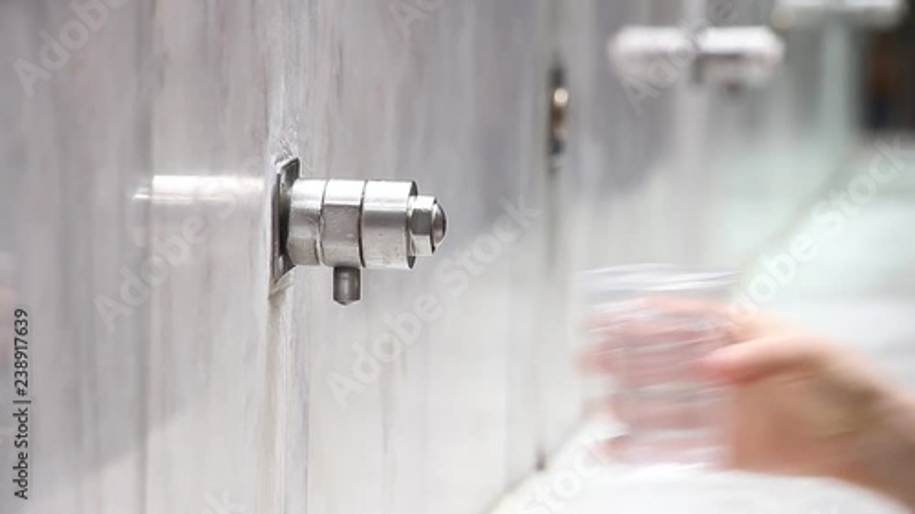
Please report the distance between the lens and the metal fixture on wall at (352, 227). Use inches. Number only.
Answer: 37.3
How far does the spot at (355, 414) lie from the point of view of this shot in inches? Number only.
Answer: 44.1
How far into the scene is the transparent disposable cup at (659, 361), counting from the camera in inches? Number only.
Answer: 38.1
